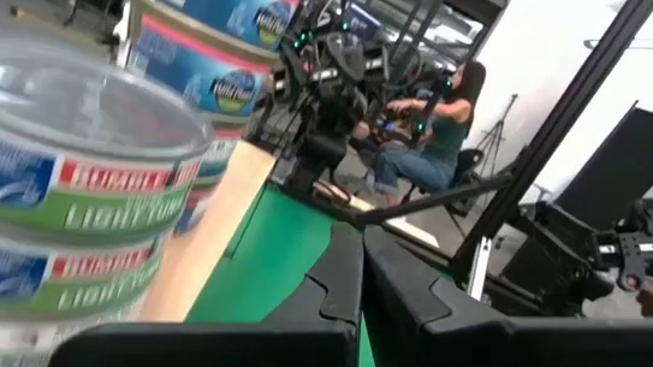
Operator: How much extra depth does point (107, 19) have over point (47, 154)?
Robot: roughly 428.5 cm
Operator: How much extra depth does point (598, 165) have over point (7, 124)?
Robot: roughly 303.6 cm
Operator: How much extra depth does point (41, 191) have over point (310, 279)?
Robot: roughly 3.2 cm
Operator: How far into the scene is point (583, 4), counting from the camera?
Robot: roughly 391.7 cm
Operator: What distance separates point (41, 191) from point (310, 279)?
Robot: roughly 8.4 cm
